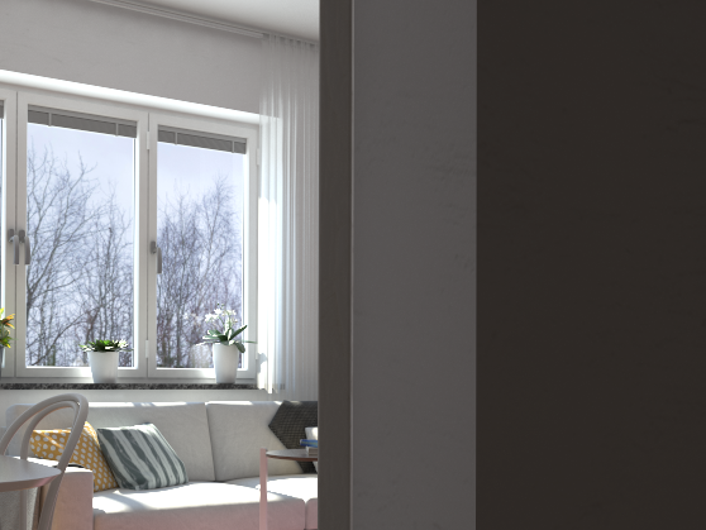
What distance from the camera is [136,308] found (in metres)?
6.02

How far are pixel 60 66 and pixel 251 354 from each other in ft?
6.37

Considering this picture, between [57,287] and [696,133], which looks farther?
[57,287]

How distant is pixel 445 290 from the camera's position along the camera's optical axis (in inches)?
24.1

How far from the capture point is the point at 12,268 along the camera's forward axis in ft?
18.3

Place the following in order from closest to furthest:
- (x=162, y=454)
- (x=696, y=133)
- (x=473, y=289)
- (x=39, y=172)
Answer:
(x=473, y=289) < (x=696, y=133) < (x=162, y=454) < (x=39, y=172)

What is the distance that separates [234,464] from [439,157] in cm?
511

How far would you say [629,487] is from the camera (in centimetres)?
66

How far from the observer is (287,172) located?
6352mm

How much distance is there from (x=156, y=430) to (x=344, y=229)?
468 cm

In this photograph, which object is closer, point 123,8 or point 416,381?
point 416,381

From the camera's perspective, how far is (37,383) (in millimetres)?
5336

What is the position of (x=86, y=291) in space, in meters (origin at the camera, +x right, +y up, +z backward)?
(-1.41, -0.14, -5.86)

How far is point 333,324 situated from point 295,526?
4.38 m

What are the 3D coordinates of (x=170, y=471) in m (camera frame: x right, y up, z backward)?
(-0.83, -0.94, -5.01)

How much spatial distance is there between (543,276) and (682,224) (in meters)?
0.13

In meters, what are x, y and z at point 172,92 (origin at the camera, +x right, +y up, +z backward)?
(-0.96, 0.91, -6.01)

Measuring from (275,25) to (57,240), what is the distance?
1.70 m

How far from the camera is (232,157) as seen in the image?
6535mm

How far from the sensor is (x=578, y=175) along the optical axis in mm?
654

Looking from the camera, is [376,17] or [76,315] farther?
[76,315]

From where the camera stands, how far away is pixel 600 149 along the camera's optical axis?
67 cm

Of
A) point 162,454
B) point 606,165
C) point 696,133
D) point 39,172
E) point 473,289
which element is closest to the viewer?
point 473,289
